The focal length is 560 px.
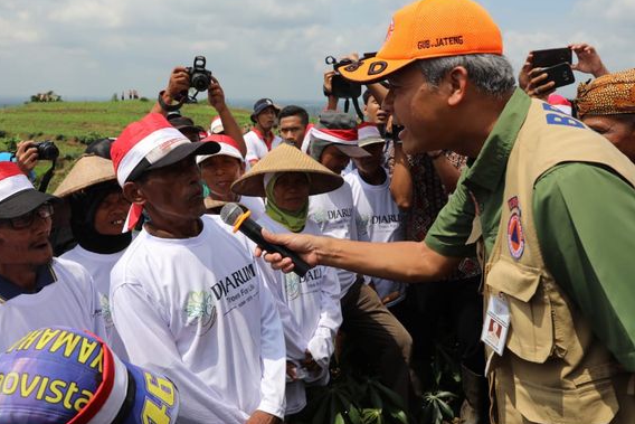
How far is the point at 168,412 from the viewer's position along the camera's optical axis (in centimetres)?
147

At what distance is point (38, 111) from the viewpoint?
37.2 m

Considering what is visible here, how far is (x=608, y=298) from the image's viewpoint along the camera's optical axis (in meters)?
1.51

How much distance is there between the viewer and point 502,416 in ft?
6.66

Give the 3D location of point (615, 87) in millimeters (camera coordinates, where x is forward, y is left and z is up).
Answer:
(2670, -1408, 587)

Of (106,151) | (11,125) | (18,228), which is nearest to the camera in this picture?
(18,228)

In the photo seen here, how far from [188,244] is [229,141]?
2.26 meters

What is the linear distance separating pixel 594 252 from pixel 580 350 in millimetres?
341

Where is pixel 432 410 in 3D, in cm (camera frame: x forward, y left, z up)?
(468, -96, -166)

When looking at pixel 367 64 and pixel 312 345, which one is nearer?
pixel 367 64

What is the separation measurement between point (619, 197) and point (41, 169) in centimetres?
2105

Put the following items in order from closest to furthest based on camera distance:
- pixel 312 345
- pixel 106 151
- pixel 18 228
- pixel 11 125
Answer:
pixel 18 228 → pixel 312 345 → pixel 106 151 → pixel 11 125

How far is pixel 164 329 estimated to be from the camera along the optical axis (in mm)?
2457

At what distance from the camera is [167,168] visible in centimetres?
268

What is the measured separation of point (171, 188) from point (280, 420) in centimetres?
124

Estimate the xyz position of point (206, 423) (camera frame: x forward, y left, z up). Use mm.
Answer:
(2439, 491, -931)

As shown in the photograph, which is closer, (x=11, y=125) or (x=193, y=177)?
(x=193, y=177)

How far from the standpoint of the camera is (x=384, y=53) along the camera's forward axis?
1.99 m

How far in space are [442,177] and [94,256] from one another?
8.53 ft

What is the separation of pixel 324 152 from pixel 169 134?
7.36 ft

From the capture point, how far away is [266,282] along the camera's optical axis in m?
3.39

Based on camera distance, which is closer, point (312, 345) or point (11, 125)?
point (312, 345)

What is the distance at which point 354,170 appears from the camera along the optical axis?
518cm
